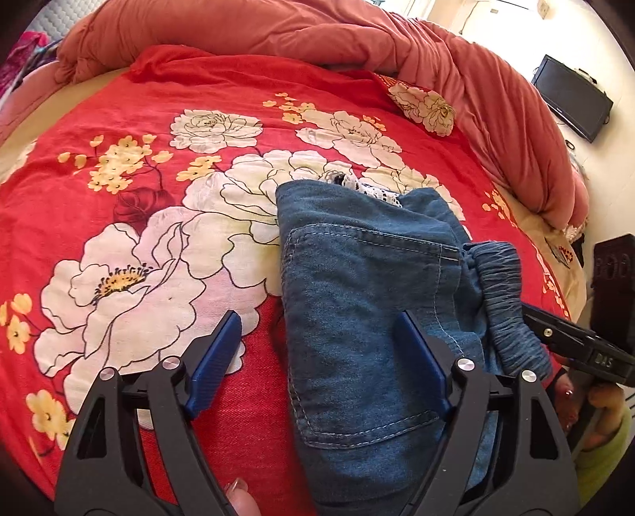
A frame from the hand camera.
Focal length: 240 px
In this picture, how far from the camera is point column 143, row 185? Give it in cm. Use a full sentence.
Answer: Relative to the camera, point column 143, row 185 sits at a depth of 16.1 cm.
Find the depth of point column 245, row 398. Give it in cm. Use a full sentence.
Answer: As far as I can tell, point column 245, row 398 is 9.3 cm from the camera.
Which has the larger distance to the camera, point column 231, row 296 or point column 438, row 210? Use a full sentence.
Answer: Of point column 231, row 296 and point column 438, row 210, the more distant from the viewpoint is point column 438, row 210.
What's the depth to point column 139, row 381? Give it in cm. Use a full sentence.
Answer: From the viewpoint of this photo, point column 139, row 381 is 6.0 cm away.
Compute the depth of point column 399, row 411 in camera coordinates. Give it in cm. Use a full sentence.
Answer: The distance between the lens and point column 399, row 411 is 8.5 cm.
